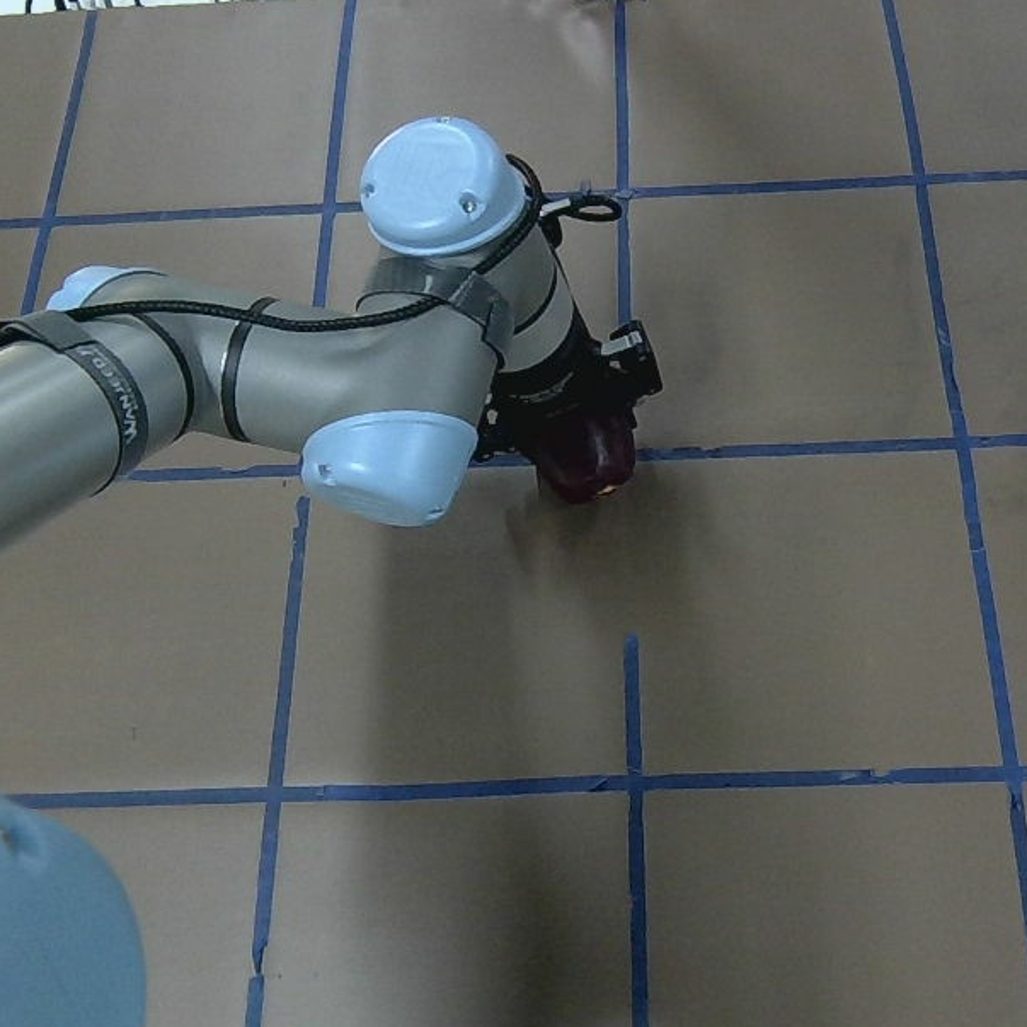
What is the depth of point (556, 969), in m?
0.742
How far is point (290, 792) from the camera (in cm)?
79.7
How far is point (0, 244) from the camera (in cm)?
99.4
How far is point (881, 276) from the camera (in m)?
0.939
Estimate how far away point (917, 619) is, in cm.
82.4
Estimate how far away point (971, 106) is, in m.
0.997
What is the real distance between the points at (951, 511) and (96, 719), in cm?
61.9
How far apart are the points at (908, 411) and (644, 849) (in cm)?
37.1
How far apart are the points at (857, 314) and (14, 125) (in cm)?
74.7
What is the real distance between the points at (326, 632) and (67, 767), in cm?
19.2
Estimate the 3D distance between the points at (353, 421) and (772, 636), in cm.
38.1
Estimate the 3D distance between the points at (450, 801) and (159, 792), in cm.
19.8
